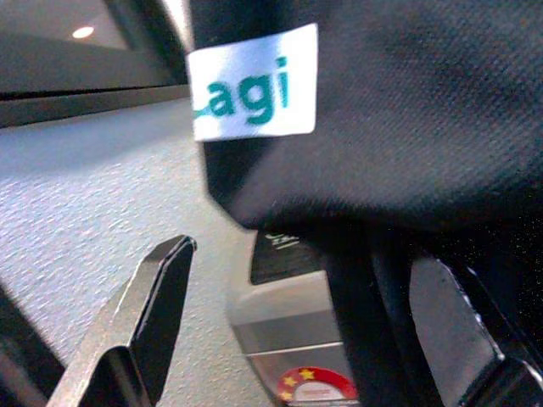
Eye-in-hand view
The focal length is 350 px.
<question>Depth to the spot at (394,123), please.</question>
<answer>Approximately 7.4 centimeters</answer>
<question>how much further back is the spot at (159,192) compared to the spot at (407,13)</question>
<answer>Approximately 40.5 centimeters</answer>
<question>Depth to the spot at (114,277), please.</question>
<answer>Approximately 36.0 centimeters</answer>
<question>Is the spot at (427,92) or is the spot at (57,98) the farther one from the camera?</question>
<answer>The spot at (57,98)</answer>
